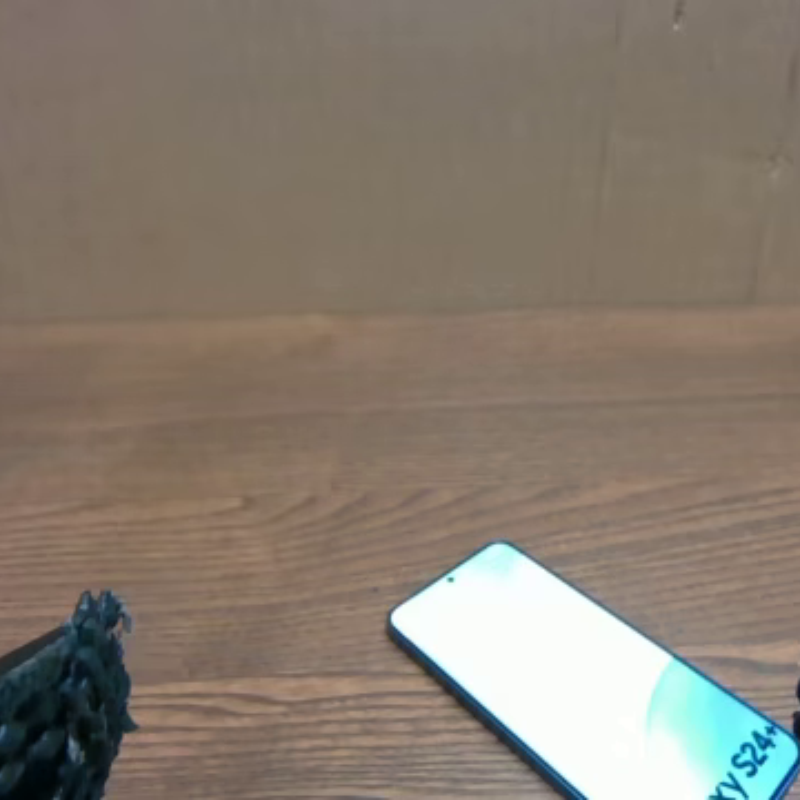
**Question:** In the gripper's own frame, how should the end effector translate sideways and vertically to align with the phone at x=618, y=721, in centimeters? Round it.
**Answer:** 5 right, 15 down

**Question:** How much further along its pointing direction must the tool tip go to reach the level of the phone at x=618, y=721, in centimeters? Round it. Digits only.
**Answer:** 12

